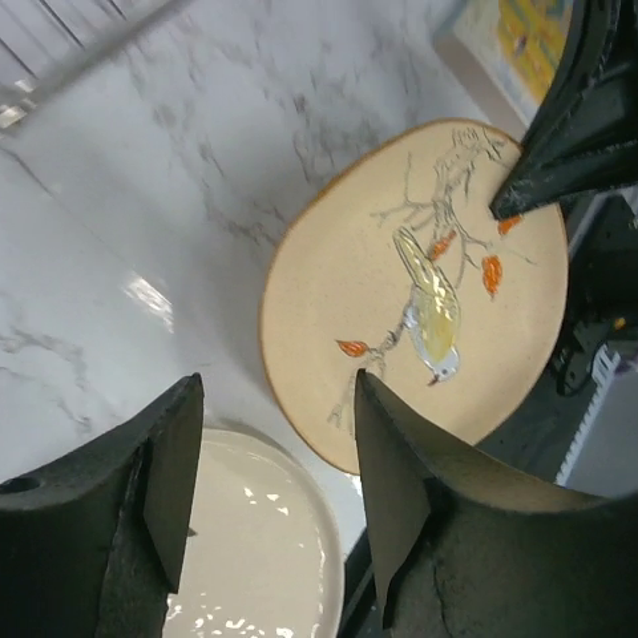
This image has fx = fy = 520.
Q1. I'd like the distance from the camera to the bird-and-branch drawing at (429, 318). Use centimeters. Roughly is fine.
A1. 30

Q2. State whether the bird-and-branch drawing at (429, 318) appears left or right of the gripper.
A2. right

